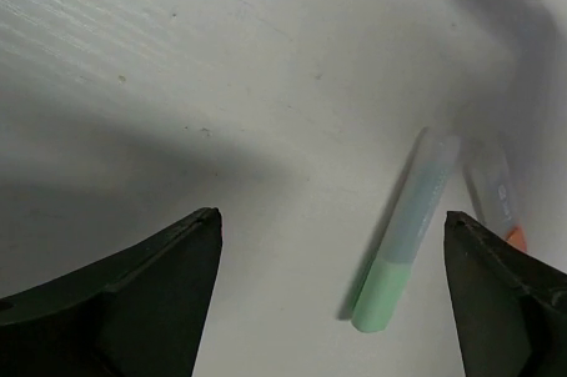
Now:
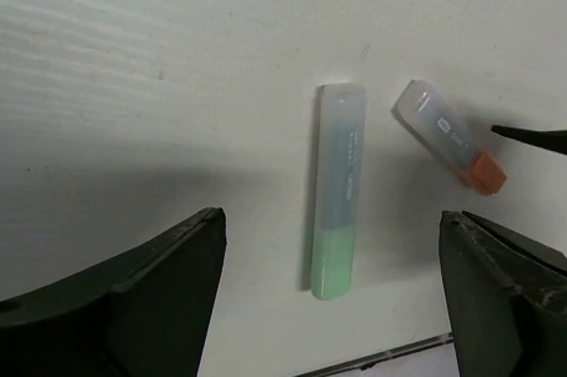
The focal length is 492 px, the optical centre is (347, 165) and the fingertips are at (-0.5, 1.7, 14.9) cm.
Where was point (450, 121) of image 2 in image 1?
[507, 191]
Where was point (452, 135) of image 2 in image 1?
[504, 203]
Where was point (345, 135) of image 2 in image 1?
[435, 176]
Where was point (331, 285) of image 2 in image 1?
[373, 318]
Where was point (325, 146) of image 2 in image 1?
[411, 183]
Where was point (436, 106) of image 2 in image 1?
[501, 174]
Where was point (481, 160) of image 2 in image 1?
[515, 235]
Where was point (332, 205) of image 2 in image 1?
[402, 239]
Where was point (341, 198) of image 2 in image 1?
[412, 235]
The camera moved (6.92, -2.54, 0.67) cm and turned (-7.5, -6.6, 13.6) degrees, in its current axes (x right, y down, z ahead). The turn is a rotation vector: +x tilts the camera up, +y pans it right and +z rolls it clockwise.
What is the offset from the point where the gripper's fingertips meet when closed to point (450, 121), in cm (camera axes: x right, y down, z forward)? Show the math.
Same point in image 1: (507, 191)
Lens distortion: small
With the camera's turn undone = (507, 191) rotated by (7.5, 6.6, -13.6) degrees = (567, 79)
Shift in x = 567 - 450 = 117 px
Pixels from centre = 567 - 347 = 220 px
Depth = (focal length * move right - pixels from centre * move ahead) / shift = (492 * 6.92 - 220 * 0.67) / 117 = (3404.64 - 147.4) / 117 = 3257.24 / 117 = 27.8 cm
Right of the camera = (x - centre x) * depth / focal length = (450 - 347) * 27.8 / 492 = 5.8 cm
Down from the camera = (y - centre y) * depth / focal length = (121 - 165) * 27.8 / 492 = -2.5 cm
Offset = (right, down, depth) - fingertips = (5.8, -2.5, 27.8) - (-0.5, 1.7, 14.9) = (6.3, -4.2, 12.9) cm
Is that point where the fingertips would close? no
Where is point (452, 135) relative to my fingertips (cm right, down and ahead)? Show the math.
Same point in image 1: (504, 203)
Lens distortion: small
With the camera's turn undone = (504, 203) rotated by (7.5, 6.6, -13.6) degrees = (566, 92)
Shift in x = 566 - 452 = 114 px
Pixels from centre = 566 - 347 = 219 px
Depth = (focal length * move right - pixels from centre * move ahead) / shift = (492 * 6.92 - 219 * 0.67) / 114 = (3404.64 - 146.73) / 114 = 3257.91 / 114 = 28.6 cm
Right of the camera = (x - centre x) * depth / focal length = (452 - 347) * 28.6 / 492 = 6.1 cm
Down from the camera = (y - centre y) * depth / focal length = (135 - 165) * 28.6 / 492 = -1.7 cm
Offset = (right, down, depth) - fingertips = (6.1, -1.7, 28.6) - (-0.5, 1.7, 14.9) = (6.6, -3.4, 13.7) cm
Is that point where the fingertips would close? no
